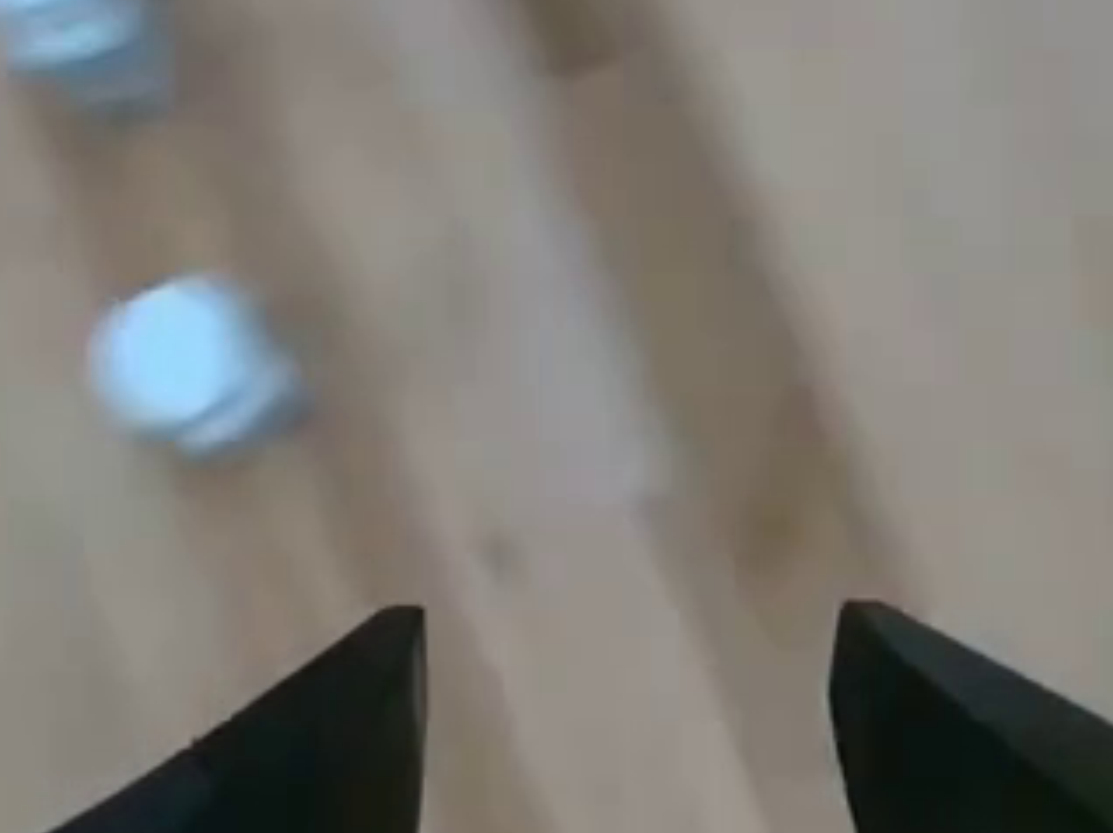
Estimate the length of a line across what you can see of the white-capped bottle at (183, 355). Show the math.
True span ≈ 5.1 cm
Endpoints: (150, 289), (229, 445)
Span in the image = √((229 - 150)² + (445 - 289)²) = 175 px
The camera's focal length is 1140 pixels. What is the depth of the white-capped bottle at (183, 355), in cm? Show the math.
Depth = focal length × true span / span in the image = 1140 × 5.1 / 175 = 33.2 cm
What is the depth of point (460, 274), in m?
0.41
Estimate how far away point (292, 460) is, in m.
0.41
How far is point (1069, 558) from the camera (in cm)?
41.2
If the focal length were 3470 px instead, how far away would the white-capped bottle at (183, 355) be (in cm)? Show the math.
Depth = focal length × true span / span in the image = 3470 × 5.1 / 175 = 101.1 cm
